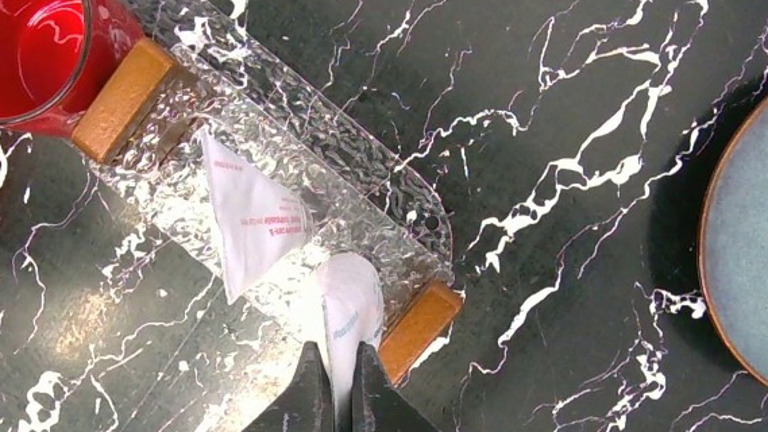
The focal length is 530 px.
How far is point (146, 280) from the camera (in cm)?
33.2
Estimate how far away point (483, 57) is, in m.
0.307
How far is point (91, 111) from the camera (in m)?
0.235
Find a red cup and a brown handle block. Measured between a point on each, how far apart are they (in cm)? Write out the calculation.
Red cup: pixel (20, 39), depth ≈ 29.4 cm
Brown handle block: pixel (432, 311), depth ≈ 24.7 cm
Gap across the image ≈ 27.0 cm
Depth gap = 29.4 - 24.7 = 4.7 cm
Total distance = √(gap across the image² + depth gap²) = √(27.0² + 4.7²) = 27.4 cm
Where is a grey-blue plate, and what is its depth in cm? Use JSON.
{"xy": [738, 259], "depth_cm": 30.8}
